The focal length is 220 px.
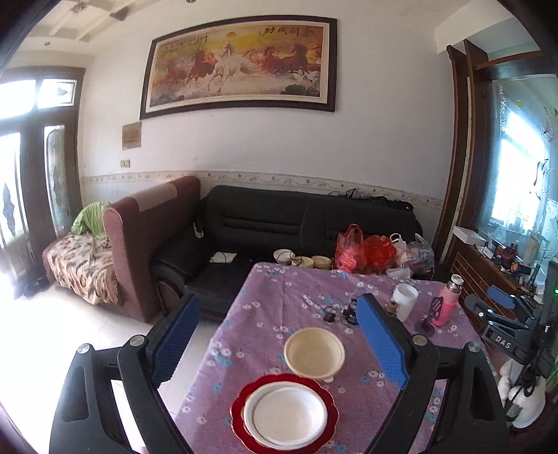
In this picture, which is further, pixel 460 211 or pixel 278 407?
pixel 460 211

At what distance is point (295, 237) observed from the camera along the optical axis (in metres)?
1.622

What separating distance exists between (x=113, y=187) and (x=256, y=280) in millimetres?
2404

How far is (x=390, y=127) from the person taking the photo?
149.9cm

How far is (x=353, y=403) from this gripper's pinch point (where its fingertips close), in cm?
44.2

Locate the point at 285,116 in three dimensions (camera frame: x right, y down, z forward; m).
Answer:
(0.056, -0.982, 1.585)

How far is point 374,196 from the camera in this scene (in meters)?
1.720

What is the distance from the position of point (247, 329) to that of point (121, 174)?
2.424m

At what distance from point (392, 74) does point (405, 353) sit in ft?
7.037

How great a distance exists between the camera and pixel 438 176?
5.180ft

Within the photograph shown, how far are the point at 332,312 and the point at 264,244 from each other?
3.347 ft

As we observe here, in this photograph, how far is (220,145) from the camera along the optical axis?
1.737 metres

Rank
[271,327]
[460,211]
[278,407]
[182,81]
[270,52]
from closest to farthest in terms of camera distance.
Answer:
[278,407]
[271,327]
[460,211]
[270,52]
[182,81]

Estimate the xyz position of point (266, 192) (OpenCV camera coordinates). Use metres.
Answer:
(-0.095, -0.346, 1.726)

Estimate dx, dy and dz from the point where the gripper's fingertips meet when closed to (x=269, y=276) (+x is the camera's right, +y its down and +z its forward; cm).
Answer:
(-3.4, 12.1, 67.7)

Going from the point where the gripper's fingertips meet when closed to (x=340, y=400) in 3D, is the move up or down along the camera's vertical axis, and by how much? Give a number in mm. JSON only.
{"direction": "down", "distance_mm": 336}

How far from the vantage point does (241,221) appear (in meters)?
1.670

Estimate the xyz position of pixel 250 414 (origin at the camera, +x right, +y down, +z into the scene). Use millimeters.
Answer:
(-50, 325, 285)

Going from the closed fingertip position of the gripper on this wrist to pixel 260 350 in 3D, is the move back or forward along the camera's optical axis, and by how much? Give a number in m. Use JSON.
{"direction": "forward", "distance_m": 0.359}

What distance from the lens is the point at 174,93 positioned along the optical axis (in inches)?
60.96

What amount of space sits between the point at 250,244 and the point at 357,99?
1508mm

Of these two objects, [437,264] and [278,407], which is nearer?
[278,407]

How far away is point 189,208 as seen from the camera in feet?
5.542

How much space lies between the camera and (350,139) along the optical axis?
1.594m

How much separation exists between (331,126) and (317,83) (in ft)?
1.329

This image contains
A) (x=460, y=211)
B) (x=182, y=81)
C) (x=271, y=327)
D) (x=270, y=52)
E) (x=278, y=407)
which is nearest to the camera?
(x=278, y=407)

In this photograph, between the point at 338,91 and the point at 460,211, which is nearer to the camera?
the point at 460,211
